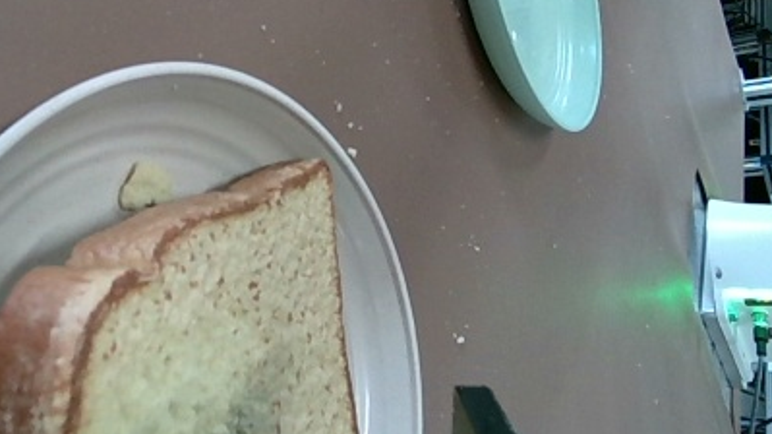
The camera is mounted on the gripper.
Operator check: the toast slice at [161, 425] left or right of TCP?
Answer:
Confirmed: left.
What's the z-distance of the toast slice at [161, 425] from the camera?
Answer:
It's roughly 16.4 centimetres from the lens.
